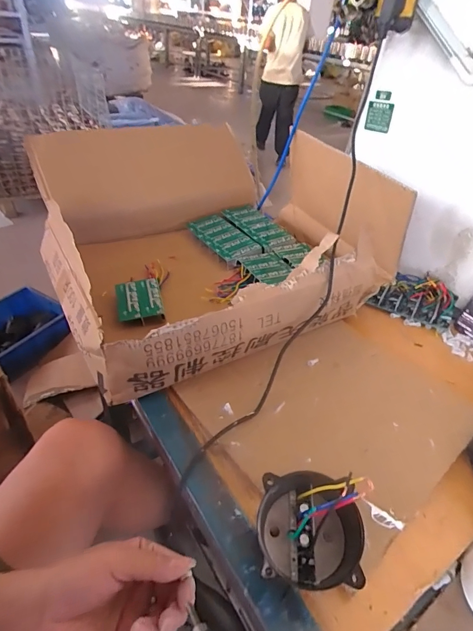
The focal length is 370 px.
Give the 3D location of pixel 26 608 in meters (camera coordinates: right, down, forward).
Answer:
(-0.162, 0.226, 0.288)

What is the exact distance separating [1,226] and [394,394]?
2692 mm

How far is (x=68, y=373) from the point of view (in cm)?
138.5

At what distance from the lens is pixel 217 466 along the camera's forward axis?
0.46 metres

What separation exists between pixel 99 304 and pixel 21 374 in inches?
44.92

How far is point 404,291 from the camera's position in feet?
2.49

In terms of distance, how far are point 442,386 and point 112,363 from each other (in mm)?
495

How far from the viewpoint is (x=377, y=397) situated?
1.789 feet

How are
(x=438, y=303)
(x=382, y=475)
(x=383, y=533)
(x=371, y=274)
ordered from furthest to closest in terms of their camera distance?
(x=438, y=303) → (x=371, y=274) → (x=382, y=475) → (x=383, y=533)

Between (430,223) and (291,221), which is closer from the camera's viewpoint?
(430,223)

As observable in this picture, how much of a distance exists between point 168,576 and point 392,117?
0.89 meters

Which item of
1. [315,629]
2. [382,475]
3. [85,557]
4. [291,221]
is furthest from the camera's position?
[291,221]

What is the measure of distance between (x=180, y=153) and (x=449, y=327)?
655 mm

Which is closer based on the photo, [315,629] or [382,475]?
[315,629]

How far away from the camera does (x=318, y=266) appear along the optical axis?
0.56m

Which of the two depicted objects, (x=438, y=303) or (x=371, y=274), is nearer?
(x=371, y=274)

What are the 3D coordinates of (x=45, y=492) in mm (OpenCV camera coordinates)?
(-200, 186, 391)

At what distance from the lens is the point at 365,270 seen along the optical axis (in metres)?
0.61

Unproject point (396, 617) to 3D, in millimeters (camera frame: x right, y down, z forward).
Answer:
(153, 289, 356)

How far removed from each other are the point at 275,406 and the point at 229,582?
0.706ft

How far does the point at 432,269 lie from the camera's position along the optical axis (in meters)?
0.79

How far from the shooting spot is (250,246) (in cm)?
73.1

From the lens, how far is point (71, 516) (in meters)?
0.39
